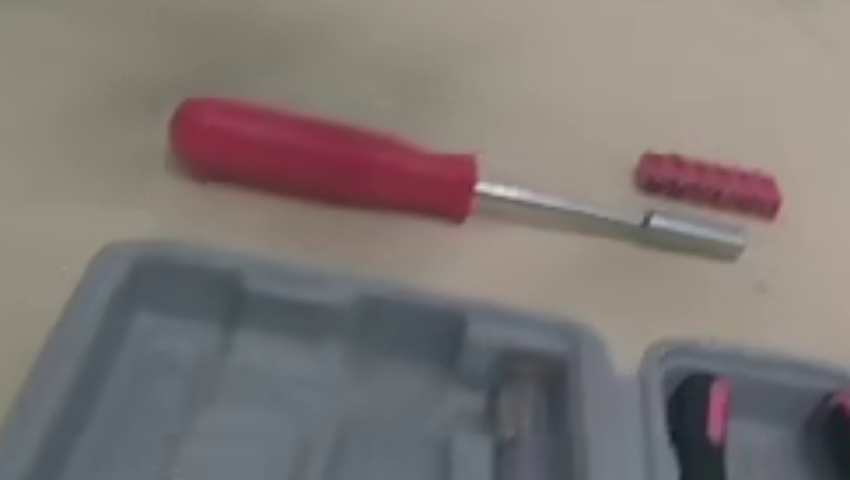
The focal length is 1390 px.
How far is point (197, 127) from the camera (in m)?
0.380
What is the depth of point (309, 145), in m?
0.386
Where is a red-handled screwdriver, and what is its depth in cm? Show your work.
Location: (236, 141)
Edges: (174, 131), (744, 241)
Size in pixels = sqrt((744 - 174)^2 + (241 - 131)^2) = 581 px
Physical size ≈ 17.1 cm
Depth = focal length * physical size / size in pixels = 1390 * 17.1 / 581 = 40.9 cm
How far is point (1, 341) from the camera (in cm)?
29.9
